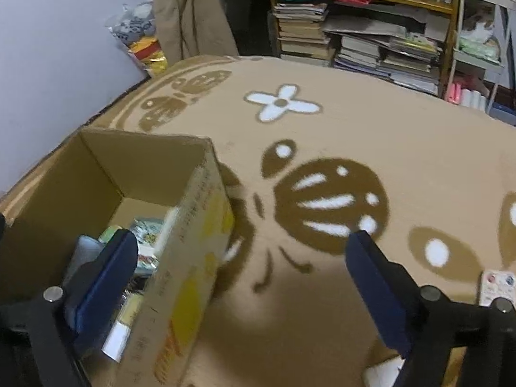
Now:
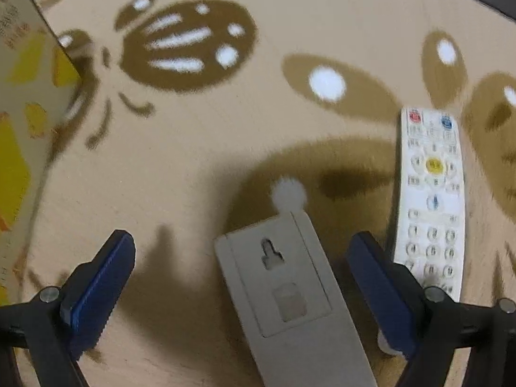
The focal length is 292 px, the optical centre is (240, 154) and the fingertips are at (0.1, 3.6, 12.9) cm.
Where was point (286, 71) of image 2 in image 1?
[410, 241]
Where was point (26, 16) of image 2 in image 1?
[212, 176]
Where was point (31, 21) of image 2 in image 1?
[214, 180]
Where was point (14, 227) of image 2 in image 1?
[185, 352]
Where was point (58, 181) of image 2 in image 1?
[224, 317]
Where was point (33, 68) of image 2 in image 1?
[213, 222]
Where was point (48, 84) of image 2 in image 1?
[219, 233]
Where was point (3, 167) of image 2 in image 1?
[189, 310]
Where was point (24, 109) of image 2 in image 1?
[204, 259]
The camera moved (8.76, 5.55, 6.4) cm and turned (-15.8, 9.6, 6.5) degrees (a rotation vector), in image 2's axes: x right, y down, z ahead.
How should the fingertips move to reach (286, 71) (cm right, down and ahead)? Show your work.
Match in image 1: (410, 241)
Lens distortion: too large to triangulate
Depth ≈ 19.6 cm
Right of the camera ≈ 3.2 cm
Down from the camera ≈ -5.8 cm
From the fingertips = (right, down, depth) - fingertips = (3.2, -5.8, 19.6) - (0.1, 3.6, 12.9) = (3.1, -9.4, 6.7) cm
Between the fingers? no
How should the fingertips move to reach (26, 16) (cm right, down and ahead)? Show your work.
Match in image 1: (212, 176)
Lens distortion: too large to triangulate
Depth ≈ 13.8 cm
Right of the camera ≈ -14.2 cm
Down from the camera ≈ -9.2 cm
From the fingertips = (right, down, depth) - fingertips = (-14.2, -9.2, 13.8) - (0.1, 3.6, 12.9) = (-14.3, -12.8, 0.9) cm
Between the fingers? no
